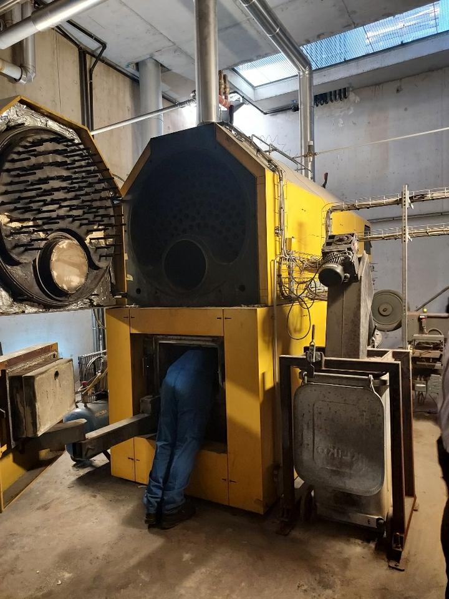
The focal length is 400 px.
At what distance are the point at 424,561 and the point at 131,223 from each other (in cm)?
278

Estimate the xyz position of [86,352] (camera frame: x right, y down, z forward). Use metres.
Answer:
(-1.81, 0.70, 5.26)

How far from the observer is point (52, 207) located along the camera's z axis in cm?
160

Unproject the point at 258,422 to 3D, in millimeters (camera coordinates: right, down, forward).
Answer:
(209, 752, 2457)

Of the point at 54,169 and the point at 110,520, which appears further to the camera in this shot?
the point at 110,520

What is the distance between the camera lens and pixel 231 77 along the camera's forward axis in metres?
5.88

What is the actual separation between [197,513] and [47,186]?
214cm

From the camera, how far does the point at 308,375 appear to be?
7.43 feet

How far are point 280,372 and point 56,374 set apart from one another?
1.41 meters

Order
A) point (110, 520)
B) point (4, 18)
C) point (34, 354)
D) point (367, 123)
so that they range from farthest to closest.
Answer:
point (367, 123) → point (4, 18) → point (110, 520) → point (34, 354)

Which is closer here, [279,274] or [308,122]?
[279,274]

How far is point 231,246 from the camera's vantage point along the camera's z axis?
2.75 metres

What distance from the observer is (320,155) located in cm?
666

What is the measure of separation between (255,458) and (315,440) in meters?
0.44

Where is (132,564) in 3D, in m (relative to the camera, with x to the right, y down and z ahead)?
(-0.48, 1.39, 2.11)

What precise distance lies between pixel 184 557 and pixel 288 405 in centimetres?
99

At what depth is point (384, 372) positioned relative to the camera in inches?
83.7

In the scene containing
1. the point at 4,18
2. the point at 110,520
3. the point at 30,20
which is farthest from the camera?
the point at 4,18

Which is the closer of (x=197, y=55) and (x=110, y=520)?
(x=110, y=520)

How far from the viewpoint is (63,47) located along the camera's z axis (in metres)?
4.64

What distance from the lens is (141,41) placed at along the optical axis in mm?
4859

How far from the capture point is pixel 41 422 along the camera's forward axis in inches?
48.8

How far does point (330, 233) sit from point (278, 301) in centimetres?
146
